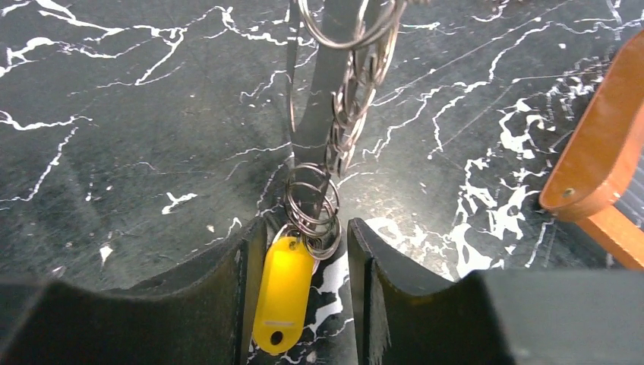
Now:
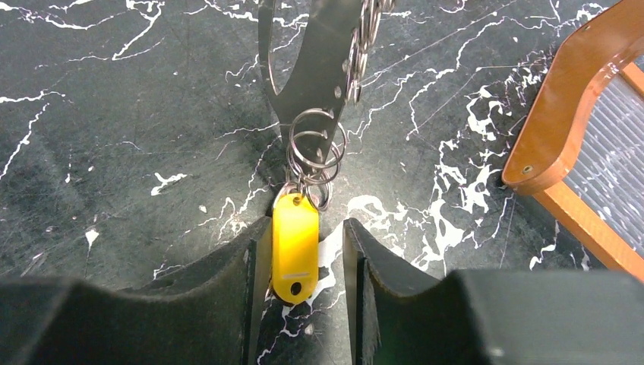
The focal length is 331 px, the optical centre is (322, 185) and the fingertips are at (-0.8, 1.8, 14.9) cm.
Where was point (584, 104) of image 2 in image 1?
[641, 118]
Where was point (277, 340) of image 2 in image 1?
[278, 364]
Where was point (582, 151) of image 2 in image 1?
[639, 170]
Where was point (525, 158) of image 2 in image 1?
[569, 179]
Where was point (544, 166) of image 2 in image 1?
[588, 190]
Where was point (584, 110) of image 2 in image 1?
[641, 125]
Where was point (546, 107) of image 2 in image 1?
[599, 120]
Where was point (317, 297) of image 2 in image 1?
[321, 324]
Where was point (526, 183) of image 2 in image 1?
[566, 209]
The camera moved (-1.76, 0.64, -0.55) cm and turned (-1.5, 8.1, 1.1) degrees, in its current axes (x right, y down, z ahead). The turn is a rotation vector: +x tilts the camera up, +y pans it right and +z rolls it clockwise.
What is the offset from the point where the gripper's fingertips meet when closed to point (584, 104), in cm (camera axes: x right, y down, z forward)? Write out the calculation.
Same point in image 1: (641, 118)
Lens distortion: small
Corrected for the turn = (641, 118) rotated by (1.5, -8.1, -1.1) degrees = (561, 112)
Shift in x = 561 - 584 = -23 px
Pixels from centre = 561 - 322 = 239 px
Depth = (focal length * move right - pixels from centre * move ahead) / shift = (331 * (-1.76) - 239 * (-0.55)) / (-23) = (-582.56 - (-131.45)) / (-23) = -451.11 / (-23) = 19.6 cm
Right of the camera ~ 15.7 cm
Down from the camera ~ -4.9 cm
Offset = (right, down, depth) - fingertips = (15.7, -4.9, 19.6) - (-0.8, 1.8, 14.9) = (16.5, -6.7, 4.7) cm
Between the fingers? no
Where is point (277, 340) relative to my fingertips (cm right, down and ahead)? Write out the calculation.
Same point in image 1: (278, 364)
Lens distortion: small
Corrected for the turn = (278, 364) rotated by (1.5, -8.1, -1.1) degrees = (234, 359)
Shift in x = 234 - 277 = -43 px
Pixels from centre = 234 - 322 = -88 px
Depth = (focal length * move right - pixels from centre * move ahead) / shift = (331 * (-1.76) - (-88) * (-0.55)) / (-43) = (-582.56 - 48.4) / (-43) = -630.96 / (-43) = 14.7 cm
Right of the camera = (x - centre x) * depth / focal length = (277 - 322) * 14.7 / 331 = -2.0 cm
Down from the camera = (y - centre y) * depth / focal length = (340 - 185) * 14.7 / 331 = 6.9 cm
Offset = (right, down, depth) - fingertips = (-2.0, 6.9, 14.7) - (-0.8, 1.8, 14.9) = (-1.2, 5.1, -0.2) cm
Between the fingers? no
